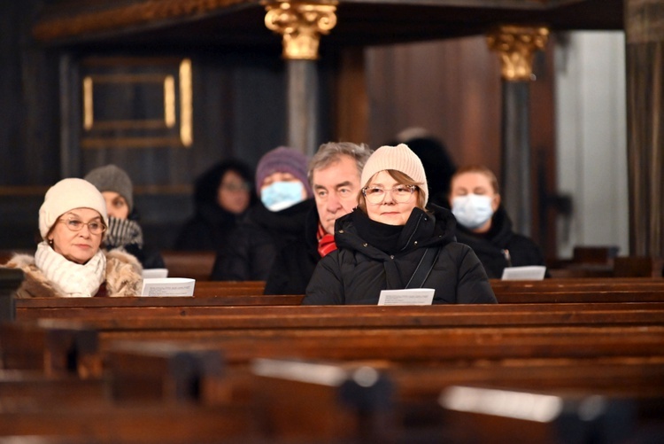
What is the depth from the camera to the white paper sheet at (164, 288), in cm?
1101.8
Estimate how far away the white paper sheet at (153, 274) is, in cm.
1371.3
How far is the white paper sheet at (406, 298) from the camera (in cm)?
1009.7
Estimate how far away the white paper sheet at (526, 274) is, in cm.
1407.7
